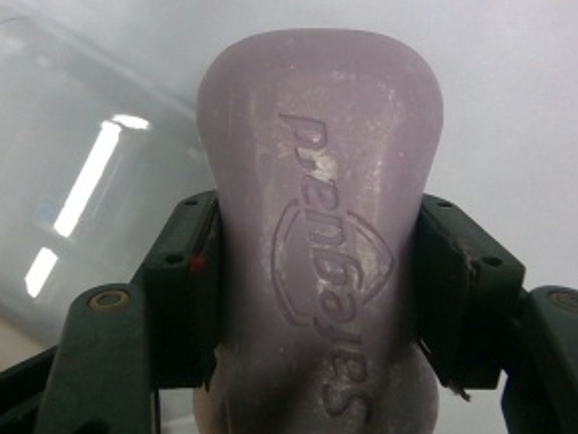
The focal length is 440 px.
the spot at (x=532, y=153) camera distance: 14.3 cm
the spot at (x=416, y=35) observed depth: 13.8 cm
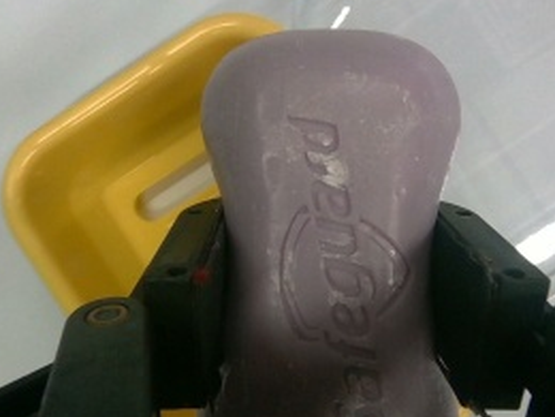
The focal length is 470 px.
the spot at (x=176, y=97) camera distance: 13.4 cm
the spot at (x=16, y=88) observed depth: 15.7 cm
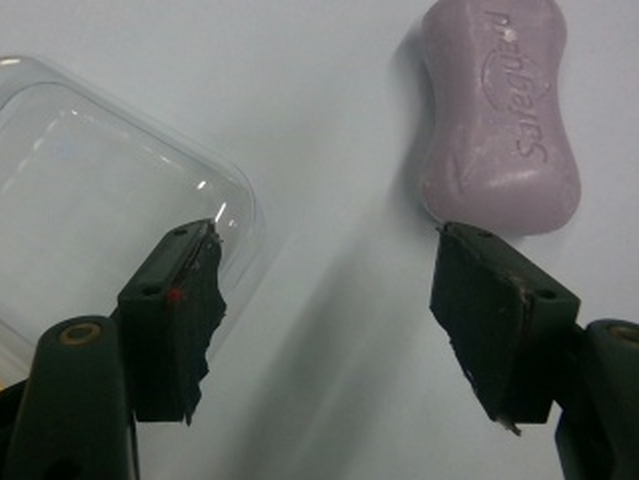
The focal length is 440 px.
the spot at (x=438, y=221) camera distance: 14.8 cm
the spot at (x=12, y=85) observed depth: 18.1 cm
